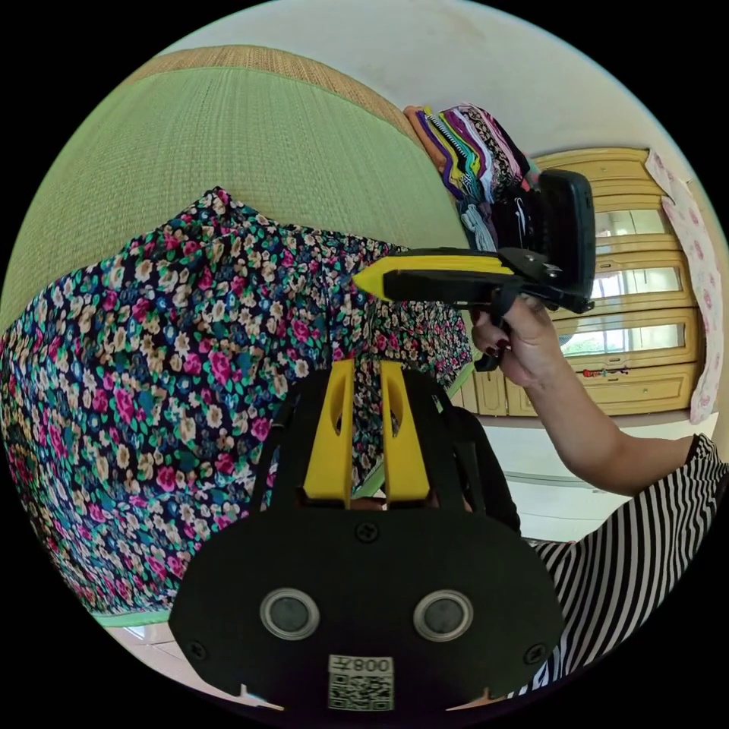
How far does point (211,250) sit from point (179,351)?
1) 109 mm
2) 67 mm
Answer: 2
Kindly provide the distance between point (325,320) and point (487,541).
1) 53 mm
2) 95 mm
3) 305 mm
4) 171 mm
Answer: 4
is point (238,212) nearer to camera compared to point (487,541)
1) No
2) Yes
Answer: 1
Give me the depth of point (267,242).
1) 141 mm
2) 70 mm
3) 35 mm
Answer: 1
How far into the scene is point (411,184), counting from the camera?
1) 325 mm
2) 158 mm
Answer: 1
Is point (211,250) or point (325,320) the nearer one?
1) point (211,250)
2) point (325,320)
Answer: 1
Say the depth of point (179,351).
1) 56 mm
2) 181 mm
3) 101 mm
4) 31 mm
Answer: 3
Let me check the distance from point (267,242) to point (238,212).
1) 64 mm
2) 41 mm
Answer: 2
